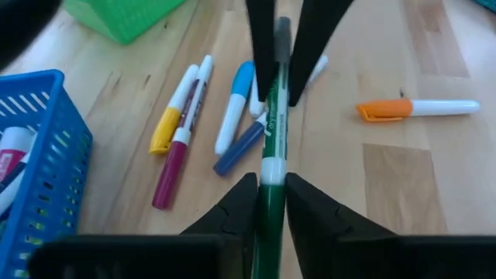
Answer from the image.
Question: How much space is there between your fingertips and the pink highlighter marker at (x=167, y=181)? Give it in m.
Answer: Roughly 0.083m.

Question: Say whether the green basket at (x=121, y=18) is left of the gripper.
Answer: Yes

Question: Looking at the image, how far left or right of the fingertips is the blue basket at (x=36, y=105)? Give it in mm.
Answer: My estimate is 152mm to the left.

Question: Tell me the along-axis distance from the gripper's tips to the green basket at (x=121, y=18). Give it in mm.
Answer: Roughly 152mm ahead of the tips.

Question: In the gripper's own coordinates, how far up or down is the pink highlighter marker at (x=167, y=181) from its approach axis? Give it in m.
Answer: Move 0.025m down.

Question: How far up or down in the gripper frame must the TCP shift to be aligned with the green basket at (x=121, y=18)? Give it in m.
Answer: Go 0.083m up.

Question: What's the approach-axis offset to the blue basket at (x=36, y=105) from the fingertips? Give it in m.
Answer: 0.066m or so.

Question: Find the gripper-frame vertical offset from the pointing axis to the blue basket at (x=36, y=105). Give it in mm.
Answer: Move the gripper 22mm up.

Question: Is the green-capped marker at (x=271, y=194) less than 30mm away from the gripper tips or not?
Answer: Yes

